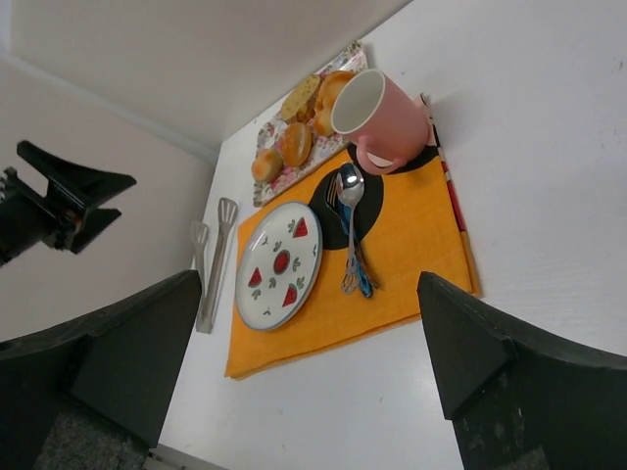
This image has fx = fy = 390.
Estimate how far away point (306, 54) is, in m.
0.723
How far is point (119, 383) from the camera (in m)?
0.097
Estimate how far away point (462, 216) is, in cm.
40.0
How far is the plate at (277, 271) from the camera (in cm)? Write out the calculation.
Actual size ≈ 20.0 cm
Edge pixels: (257, 329), (301, 203)
Size in pixels = √((301 - 257)² + (329 - 203)²) = 133 px
Depth = focal length × actual size / size in pixels = 390 × 20.0 / 133 = 58.6 cm
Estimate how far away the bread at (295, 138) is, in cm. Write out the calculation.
Actual size ≈ 7.6 cm
Edge pixels: (295, 122), (295, 166)
Size in pixels = 166 - 122 = 44 px
Depth = focal length × actual size / size in pixels = 390 × 7.6 / 44 = 67.4 cm
